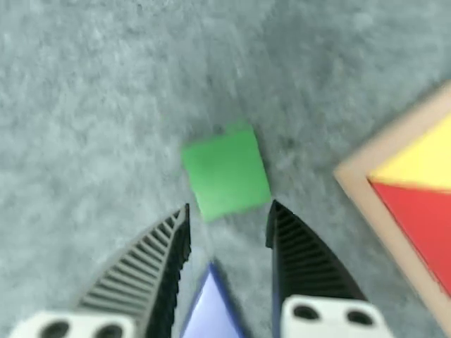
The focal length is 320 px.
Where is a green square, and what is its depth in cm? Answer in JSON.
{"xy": [224, 167], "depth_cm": 16.7}
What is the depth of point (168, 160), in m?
0.179
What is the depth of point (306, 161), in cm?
17.3
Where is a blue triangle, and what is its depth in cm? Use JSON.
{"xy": [212, 318], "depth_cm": 17.9}
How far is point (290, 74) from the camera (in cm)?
17.1
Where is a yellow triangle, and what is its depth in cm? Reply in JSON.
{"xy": [421, 165], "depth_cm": 15.7}
